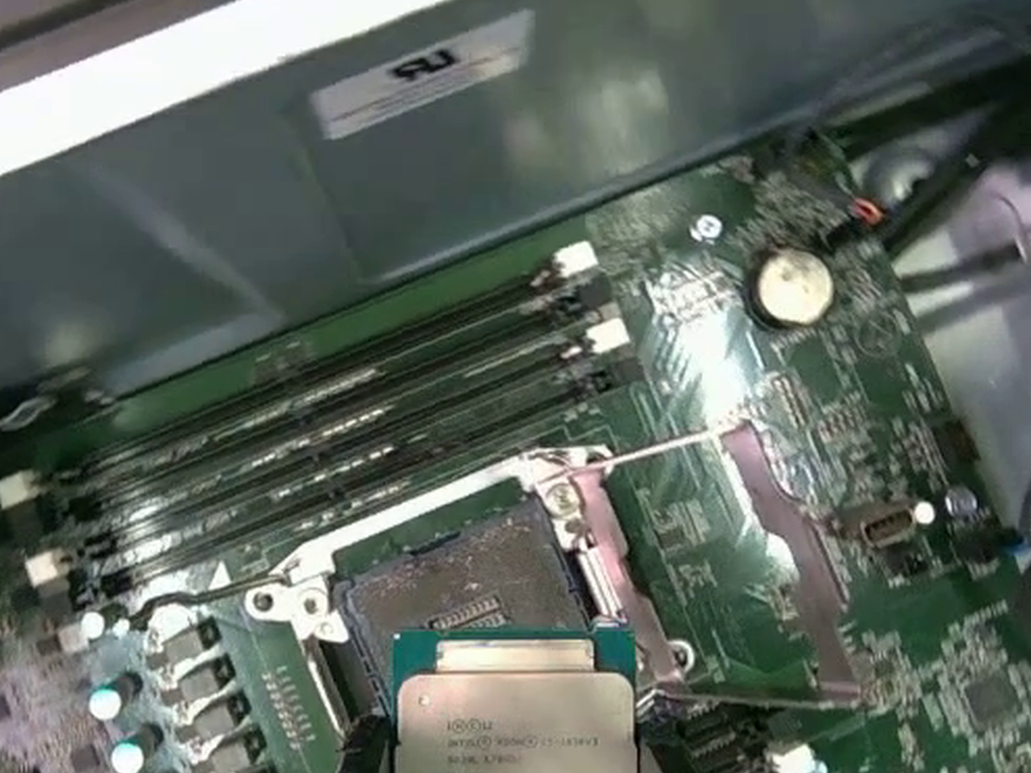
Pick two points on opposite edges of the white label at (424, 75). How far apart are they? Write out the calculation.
Physical size ≈ 3.1 cm
Edges: (317, 118), (529, 35)
Size in the image = √((529 - 317)² + (118 - 35)²) = 228 px
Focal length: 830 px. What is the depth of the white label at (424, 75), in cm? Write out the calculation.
Distance from the camera = focal length × physical size / size in the image = 830 × 3.1 / 228 = 11.3 cm
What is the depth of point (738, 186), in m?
0.224
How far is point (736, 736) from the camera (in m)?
0.213
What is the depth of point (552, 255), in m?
0.209
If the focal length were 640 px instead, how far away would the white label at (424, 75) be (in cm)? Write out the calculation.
Distance from the camera = focal length × physical size / size in the image = 640 × 3.1 / 228 = 8.7 cm
